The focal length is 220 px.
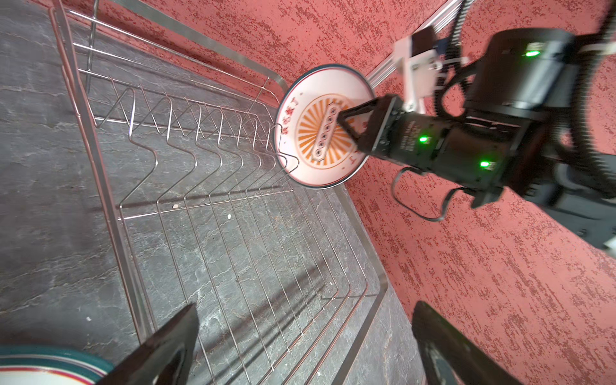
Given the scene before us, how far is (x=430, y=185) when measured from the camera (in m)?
0.629

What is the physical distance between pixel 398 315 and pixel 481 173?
1.627 feet

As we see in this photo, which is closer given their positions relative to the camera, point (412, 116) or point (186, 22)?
point (412, 116)

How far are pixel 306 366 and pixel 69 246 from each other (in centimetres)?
29.8

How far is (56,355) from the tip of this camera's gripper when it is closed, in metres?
0.170

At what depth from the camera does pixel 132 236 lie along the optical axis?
22.4cm

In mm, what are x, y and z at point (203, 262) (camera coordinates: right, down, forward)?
(-125, 82, 263)

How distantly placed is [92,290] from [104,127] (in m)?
0.172

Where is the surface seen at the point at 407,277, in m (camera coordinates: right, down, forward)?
(0.315, 0.247, 0.666)

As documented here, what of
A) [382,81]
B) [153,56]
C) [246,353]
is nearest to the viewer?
[246,353]

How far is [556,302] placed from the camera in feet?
1.592

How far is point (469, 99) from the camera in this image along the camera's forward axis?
19.6 centimetres

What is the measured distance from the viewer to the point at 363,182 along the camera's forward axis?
0.746m

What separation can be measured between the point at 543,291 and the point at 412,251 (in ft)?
0.916

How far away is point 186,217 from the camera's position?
0.274 metres

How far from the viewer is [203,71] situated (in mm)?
454

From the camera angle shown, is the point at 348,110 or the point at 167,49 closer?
the point at 348,110

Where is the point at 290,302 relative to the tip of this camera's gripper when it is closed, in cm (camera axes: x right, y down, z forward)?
(-2.3, 10.8, 23.7)

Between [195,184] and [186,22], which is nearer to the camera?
[195,184]

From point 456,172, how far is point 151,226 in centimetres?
32.2

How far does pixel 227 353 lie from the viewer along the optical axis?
0.779 ft

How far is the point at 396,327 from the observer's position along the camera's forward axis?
52.9cm

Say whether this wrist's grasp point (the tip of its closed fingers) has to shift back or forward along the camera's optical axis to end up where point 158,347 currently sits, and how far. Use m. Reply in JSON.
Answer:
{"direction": "back", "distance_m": 0.024}

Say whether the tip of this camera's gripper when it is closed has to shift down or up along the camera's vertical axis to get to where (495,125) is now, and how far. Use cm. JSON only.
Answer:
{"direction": "up", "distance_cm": 10.6}

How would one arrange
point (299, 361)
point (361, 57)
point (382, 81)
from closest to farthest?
point (299, 361), point (361, 57), point (382, 81)

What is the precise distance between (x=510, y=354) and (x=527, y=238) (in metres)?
0.272

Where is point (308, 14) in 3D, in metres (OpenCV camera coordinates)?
(0.006, -0.335, 0.438)
